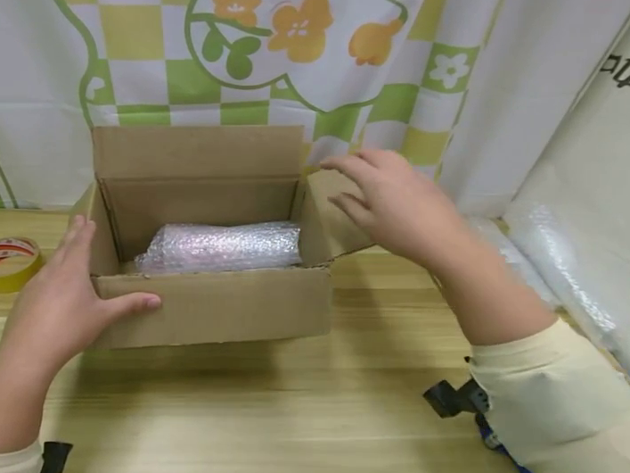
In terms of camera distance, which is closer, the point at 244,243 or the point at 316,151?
the point at 244,243

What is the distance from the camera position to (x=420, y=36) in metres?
0.580

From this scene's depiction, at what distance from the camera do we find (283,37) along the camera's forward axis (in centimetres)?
54.5

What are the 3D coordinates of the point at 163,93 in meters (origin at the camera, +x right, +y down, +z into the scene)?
(-0.207, -0.217, 0.554)

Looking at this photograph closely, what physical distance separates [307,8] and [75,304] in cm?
46.9

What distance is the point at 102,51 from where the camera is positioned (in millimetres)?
495

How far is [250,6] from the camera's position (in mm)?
492

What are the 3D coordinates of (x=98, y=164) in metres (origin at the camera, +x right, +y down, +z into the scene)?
(-0.262, -0.096, 0.484)

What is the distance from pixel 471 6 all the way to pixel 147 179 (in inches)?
18.91

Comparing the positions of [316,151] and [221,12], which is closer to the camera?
[221,12]

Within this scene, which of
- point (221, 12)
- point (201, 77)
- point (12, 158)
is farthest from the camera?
point (12, 158)

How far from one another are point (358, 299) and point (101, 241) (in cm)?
38.1

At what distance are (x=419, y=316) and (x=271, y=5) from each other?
50.9 cm

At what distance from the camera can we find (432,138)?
69.8 centimetres

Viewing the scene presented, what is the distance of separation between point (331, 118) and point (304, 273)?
285 millimetres

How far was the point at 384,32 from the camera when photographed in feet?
1.750

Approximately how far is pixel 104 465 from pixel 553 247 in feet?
2.244

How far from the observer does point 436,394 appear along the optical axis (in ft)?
1.331

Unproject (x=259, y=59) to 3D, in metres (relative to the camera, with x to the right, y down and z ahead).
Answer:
(-0.073, -0.260, 0.550)

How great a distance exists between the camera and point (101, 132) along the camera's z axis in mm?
468

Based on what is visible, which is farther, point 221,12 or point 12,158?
point 12,158

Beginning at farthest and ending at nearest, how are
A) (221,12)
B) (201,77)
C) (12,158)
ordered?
(12,158), (201,77), (221,12)

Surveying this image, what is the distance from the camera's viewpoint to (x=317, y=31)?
54.4cm
